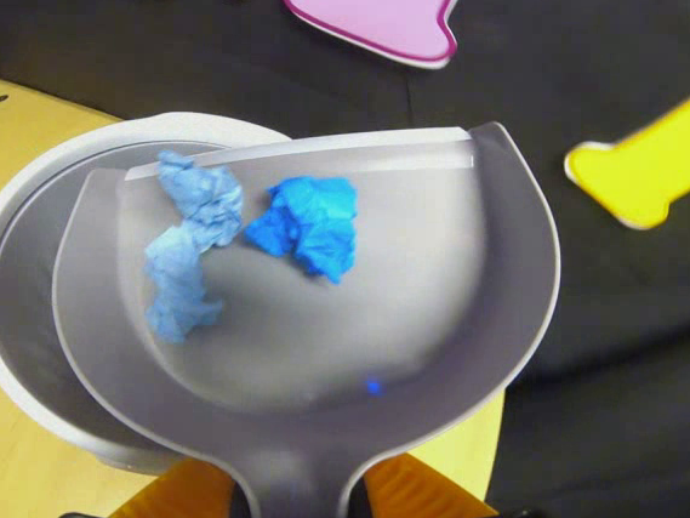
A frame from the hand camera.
I'd like the distance from the camera to the spot at (329, 112).
about 37.3 centimeters
Does the spot at (193, 319) fall at a range of less than 10 centimeters from the camera? Yes or no?
no
Looking at this photo, what's the depth of the spot at (534, 160)?
about 34.3 centimeters
